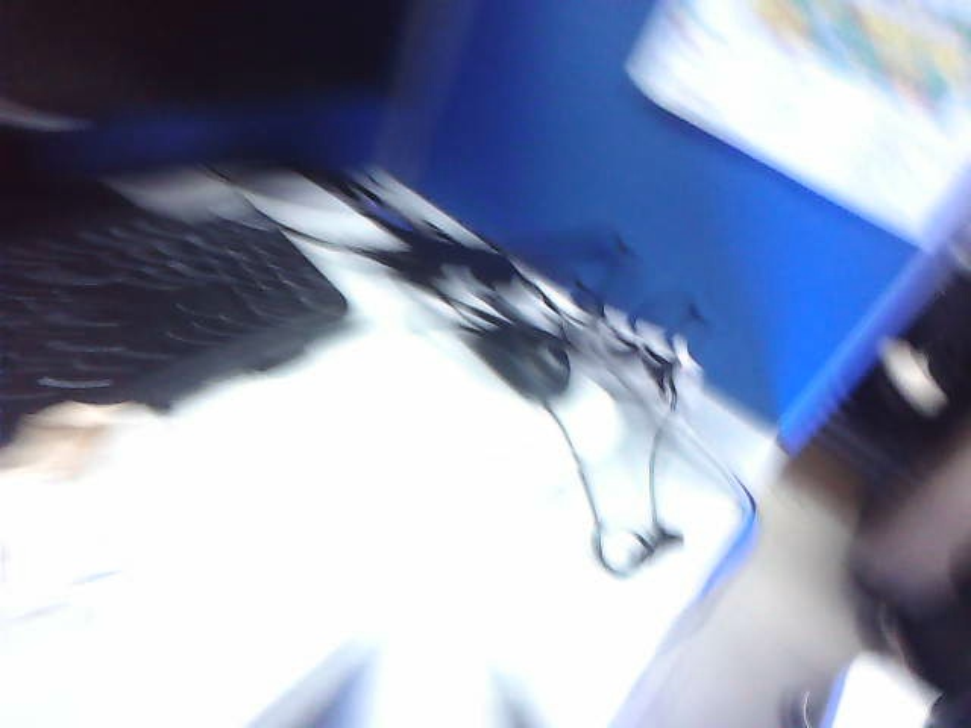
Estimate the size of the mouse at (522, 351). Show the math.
True size ≈ 7.7 cm
Edges: (497, 326), (564, 392)
Size in pixels = √((564 − 497)² + (392 − 326)²) = 94 px
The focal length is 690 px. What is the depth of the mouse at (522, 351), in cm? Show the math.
Depth = focal length × true size / size in pixels = 690 × 7.7 / 94 = 56.5 cm
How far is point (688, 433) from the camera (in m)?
0.64
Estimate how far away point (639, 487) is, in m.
0.56
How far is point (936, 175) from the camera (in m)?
0.56
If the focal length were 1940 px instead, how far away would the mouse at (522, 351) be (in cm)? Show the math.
Depth = focal length × true size / size in pixels = 1940 × 7.7 / 94 = 158.9 cm
